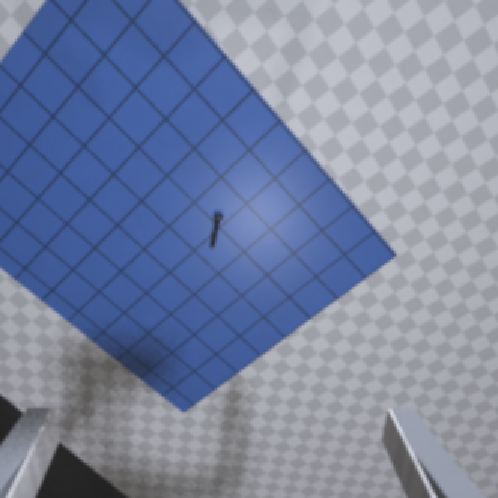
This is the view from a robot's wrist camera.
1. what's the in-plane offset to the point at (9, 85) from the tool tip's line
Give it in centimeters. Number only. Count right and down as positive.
-15.1, -9.6
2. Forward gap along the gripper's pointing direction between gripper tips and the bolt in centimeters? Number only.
22.3
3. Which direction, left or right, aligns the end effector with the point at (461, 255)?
right
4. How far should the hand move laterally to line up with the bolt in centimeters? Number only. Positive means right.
-0.3
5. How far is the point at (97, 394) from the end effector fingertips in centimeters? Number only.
32.4
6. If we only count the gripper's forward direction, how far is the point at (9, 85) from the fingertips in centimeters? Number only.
22.9
